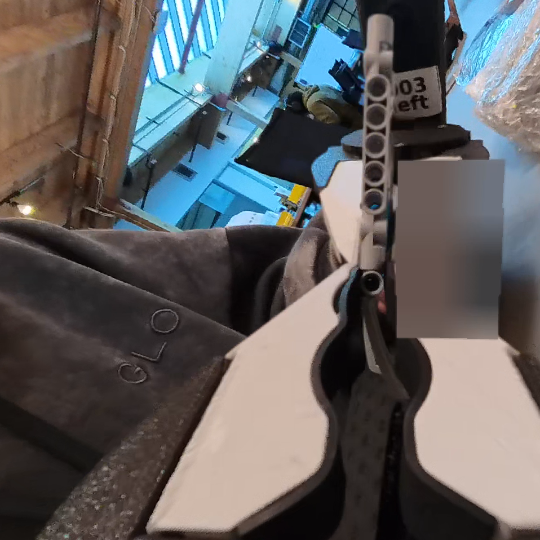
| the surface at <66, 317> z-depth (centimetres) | 40.8 |
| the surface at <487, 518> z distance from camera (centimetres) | 5.5 |
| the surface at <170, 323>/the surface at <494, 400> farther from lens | surface at <170, 323> |
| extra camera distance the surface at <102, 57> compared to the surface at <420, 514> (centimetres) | 547.9 |
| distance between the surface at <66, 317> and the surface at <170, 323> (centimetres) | 7.5 |
